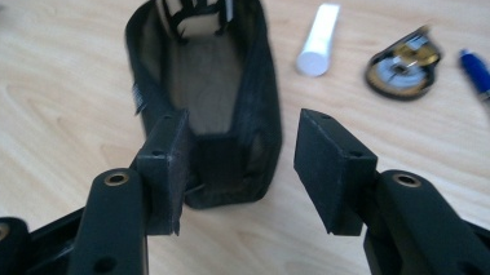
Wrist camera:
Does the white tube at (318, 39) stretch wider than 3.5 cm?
No.

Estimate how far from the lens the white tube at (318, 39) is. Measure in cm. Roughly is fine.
25 cm.

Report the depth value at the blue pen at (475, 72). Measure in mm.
225 mm.

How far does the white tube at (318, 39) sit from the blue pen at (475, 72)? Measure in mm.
125 mm.

